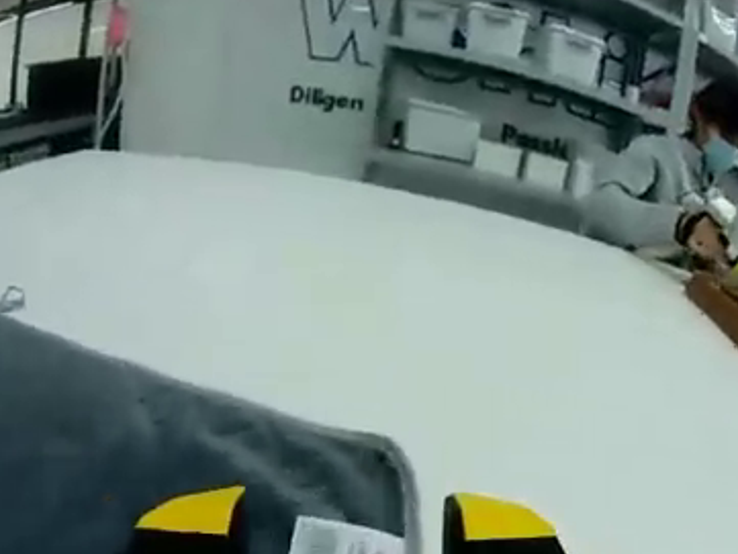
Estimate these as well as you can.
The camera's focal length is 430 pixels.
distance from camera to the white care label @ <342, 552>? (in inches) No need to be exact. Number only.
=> 6
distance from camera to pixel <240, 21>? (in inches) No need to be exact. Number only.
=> 89
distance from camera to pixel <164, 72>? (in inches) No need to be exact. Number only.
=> 91
